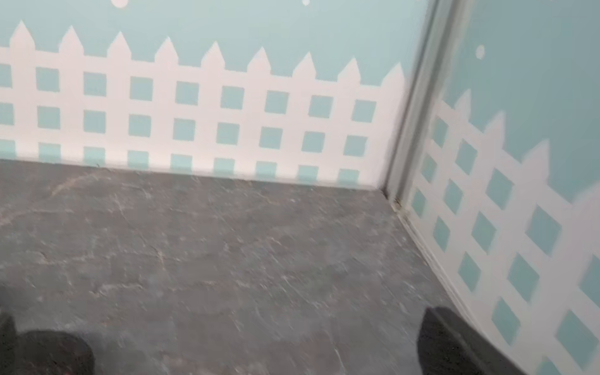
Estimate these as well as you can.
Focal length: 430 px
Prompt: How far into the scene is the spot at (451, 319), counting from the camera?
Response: 10.2 centimeters.

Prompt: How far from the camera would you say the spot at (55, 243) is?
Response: 39.5 centimeters.

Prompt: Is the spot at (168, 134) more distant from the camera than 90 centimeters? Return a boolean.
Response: False

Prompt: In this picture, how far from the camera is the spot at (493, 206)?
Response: 49.2 centimeters.

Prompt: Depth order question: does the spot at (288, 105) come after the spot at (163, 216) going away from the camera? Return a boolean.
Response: True

